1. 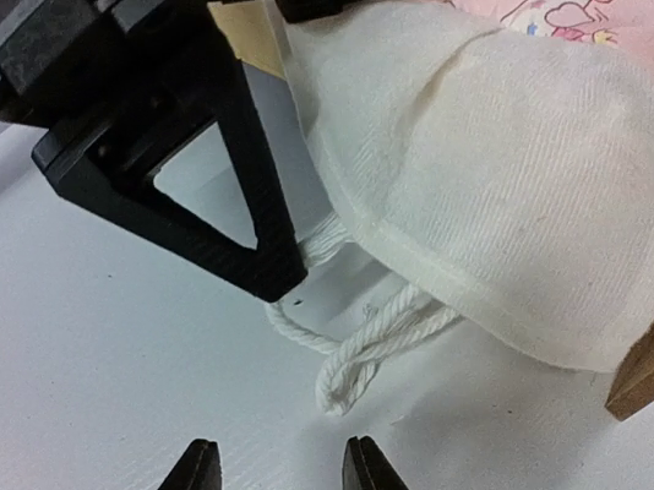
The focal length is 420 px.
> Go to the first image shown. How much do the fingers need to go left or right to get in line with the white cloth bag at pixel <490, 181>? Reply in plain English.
My estimate is 5 centimetres right.
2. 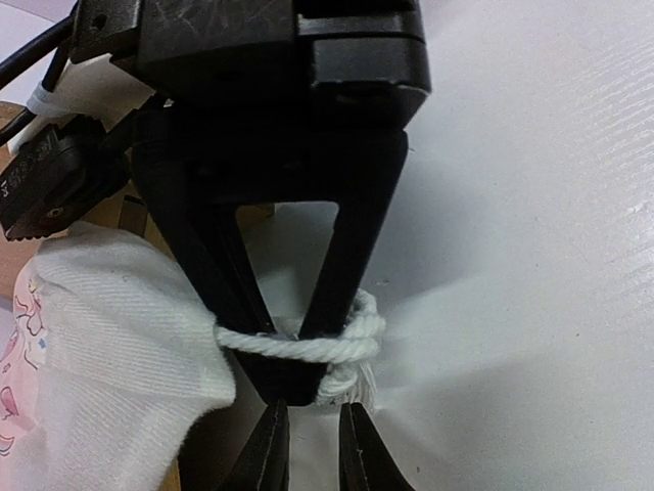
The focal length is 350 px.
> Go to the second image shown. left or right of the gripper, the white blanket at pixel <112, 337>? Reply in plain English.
Hmm, left.
